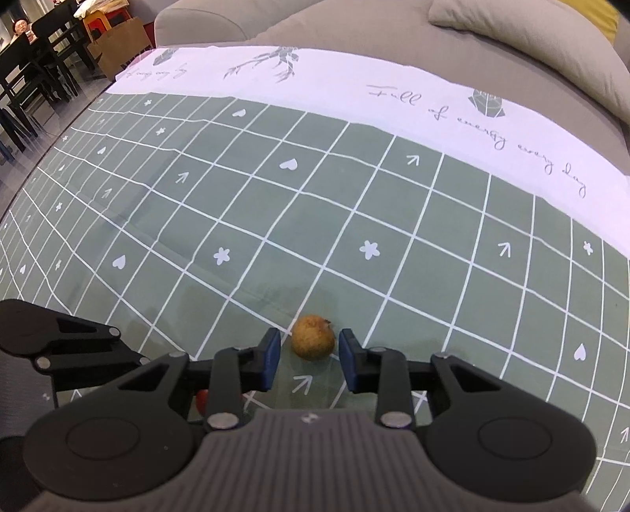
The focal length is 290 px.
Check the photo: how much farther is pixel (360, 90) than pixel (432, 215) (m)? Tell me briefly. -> 0.074 metres.
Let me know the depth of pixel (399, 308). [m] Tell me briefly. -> It's about 0.180 metres away.
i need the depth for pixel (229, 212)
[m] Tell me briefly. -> I'd estimate 0.226 metres.
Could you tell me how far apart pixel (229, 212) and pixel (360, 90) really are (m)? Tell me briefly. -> Somewhere around 0.197 metres.
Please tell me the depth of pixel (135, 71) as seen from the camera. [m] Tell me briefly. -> Maybe 0.412 metres.
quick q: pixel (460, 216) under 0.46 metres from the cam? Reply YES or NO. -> YES
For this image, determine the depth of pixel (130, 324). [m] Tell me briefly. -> Maybe 0.197 metres.
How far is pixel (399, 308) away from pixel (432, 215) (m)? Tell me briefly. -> Estimated: 0.076 metres.
